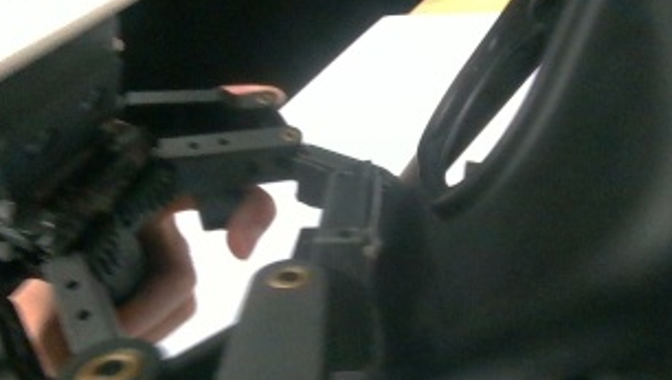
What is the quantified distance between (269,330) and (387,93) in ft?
1.38

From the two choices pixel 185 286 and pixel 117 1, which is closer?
pixel 117 1

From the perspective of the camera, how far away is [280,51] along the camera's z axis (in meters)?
1.24

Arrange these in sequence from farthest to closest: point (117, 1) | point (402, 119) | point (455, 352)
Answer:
point (402, 119), point (117, 1), point (455, 352)

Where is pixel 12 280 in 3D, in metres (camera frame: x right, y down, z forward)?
(-0.093, 0.026, 0.144)

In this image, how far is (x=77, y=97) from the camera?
14.8 cm

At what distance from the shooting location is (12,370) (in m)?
0.12

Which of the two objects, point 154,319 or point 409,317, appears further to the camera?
point 154,319

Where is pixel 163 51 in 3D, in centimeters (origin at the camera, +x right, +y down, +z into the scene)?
(-37.1, -30.1, 105.3)

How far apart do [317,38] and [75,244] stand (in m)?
1.23

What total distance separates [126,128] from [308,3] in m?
1.18

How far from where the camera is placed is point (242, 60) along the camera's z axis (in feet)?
3.87

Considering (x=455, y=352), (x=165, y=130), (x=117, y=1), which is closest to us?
(x=455, y=352)

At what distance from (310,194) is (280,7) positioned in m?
1.13

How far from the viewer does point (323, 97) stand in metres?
0.54

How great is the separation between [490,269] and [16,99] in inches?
5.12

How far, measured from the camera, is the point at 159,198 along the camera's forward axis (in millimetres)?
169

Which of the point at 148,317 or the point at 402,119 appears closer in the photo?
the point at 148,317

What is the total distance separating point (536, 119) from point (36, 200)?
0.14 m

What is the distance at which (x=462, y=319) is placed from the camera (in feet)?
0.25

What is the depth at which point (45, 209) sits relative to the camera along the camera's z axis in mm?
148

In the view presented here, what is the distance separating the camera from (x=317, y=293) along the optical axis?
0.07 metres

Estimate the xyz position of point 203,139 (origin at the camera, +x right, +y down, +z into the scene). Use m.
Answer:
(-0.047, -0.018, 0.173)
